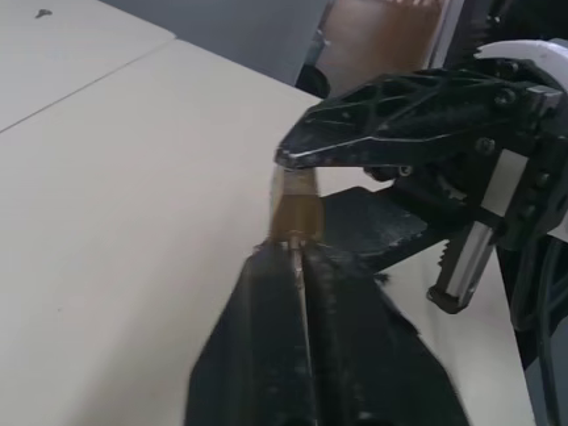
**Please tell me the depth of the spot at pixel (409, 157) as seen from the camera.**
about 5.1 inches

**Please tell me the depth of the spot at pixel (251, 292) as seen from the camera.**
about 3.0 inches

**Please tell me the depth of the spot at pixel (498, 236) as seen from the camera.**
about 6.1 inches

**Please tell me the depth of the spot at pixel (509, 69) as seen from the camera.**
about 6.4 inches

**Please tell me the depth of the spot at pixel (276, 317) as seen from the camera.**
about 2.8 inches

**Please tell me the depth of the spot at pixel (3, 138) as seen from the camera.**
about 13.6 inches

